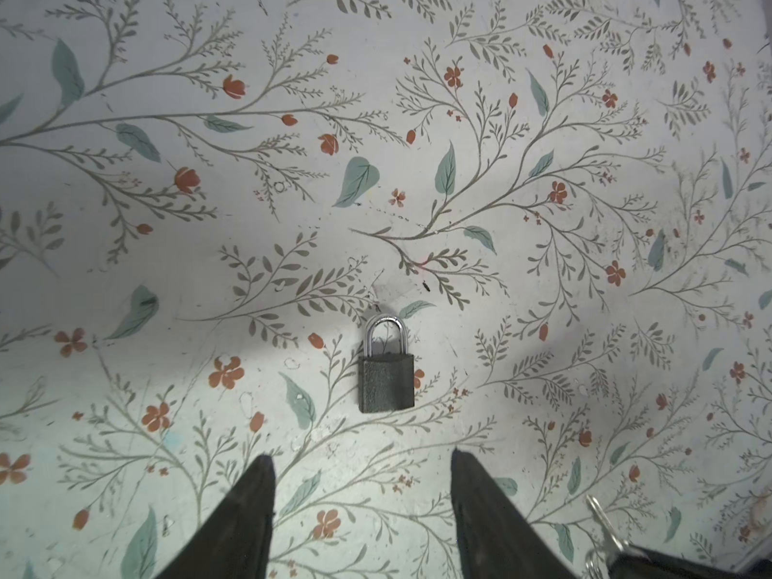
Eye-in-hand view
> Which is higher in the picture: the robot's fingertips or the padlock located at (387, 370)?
The padlock located at (387, 370)
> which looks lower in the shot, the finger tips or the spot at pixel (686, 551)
The spot at pixel (686, 551)
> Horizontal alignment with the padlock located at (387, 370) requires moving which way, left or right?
Right
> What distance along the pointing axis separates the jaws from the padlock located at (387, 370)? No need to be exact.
Roughly 0.08 m
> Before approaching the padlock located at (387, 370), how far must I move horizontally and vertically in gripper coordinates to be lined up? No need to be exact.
Right by 0.01 m, down by 0.03 m
